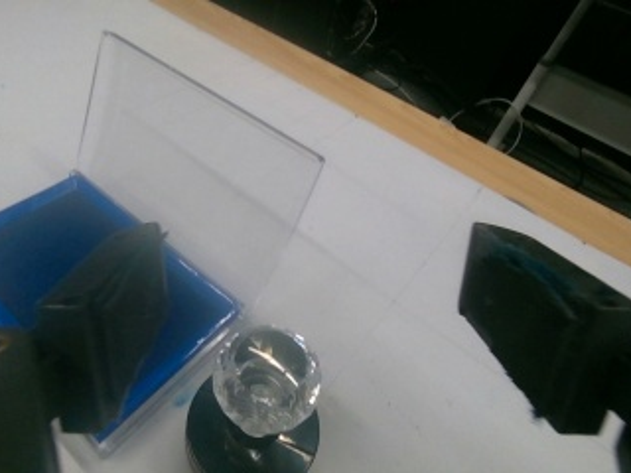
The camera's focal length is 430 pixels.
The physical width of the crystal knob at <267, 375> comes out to 3.3cm.
